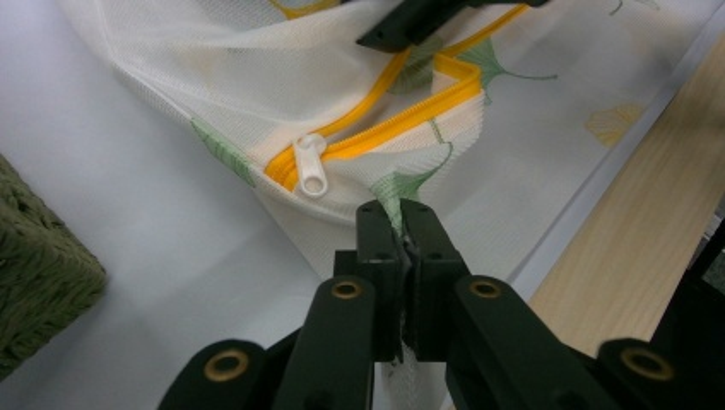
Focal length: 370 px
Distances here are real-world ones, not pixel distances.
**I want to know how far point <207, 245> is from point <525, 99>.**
About 17.5 cm

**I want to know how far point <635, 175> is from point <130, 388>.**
About 24.4 cm

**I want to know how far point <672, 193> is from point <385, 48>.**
About 17.5 cm

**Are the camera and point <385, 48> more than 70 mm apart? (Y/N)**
Y

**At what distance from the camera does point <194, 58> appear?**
About 13.5 cm

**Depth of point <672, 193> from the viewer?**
About 19.7 cm

